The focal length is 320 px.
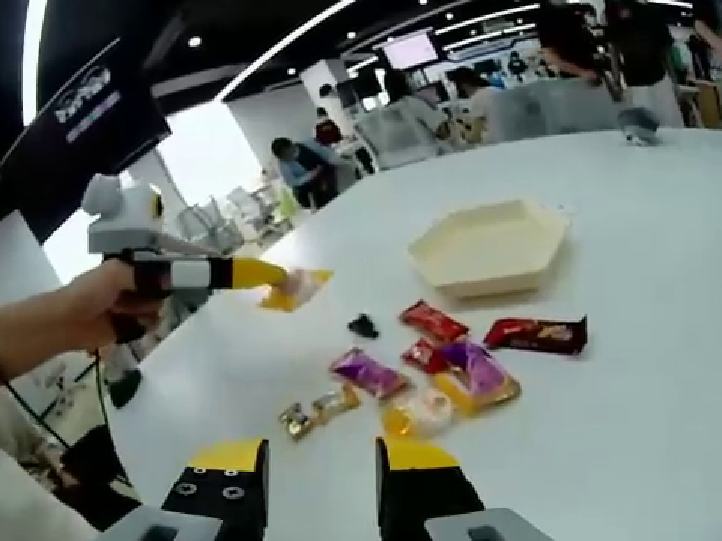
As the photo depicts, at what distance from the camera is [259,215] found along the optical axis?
168.92 inches

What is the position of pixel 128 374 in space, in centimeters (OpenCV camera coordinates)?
(-44.2, 19.7, 46.9)

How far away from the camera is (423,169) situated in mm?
988

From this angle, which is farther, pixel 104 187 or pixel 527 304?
pixel 527 304

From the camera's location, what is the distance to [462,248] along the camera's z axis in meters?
0.428

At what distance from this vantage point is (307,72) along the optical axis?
17.046ft

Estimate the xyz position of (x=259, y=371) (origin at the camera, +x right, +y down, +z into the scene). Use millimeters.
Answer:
(-125, 126, 368)

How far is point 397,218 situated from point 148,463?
61.2cm

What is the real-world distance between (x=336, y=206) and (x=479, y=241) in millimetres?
647

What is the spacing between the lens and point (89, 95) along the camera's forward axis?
512 mm

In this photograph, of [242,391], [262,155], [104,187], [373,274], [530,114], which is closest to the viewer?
[104,187]

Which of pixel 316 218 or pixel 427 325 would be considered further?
pixel 316 218

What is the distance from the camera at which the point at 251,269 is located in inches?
9.98

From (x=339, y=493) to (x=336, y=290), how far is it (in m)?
0.320

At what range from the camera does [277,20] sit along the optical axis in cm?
323.4

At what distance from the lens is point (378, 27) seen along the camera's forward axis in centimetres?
439.7

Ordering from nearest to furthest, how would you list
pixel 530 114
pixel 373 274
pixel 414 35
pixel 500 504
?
1. pixel 500 504
2. pixel 373 274
3. pixel 530 114
4. pixel 414 35

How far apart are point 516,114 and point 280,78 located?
5.114 m

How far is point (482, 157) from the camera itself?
34.04 inches

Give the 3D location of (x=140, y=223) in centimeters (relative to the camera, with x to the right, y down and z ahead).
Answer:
(-18.2, -4.3, 21.9)

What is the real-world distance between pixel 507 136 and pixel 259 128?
14.998 ft

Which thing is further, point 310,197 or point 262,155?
point 262,155

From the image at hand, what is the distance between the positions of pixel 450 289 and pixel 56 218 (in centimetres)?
105.7
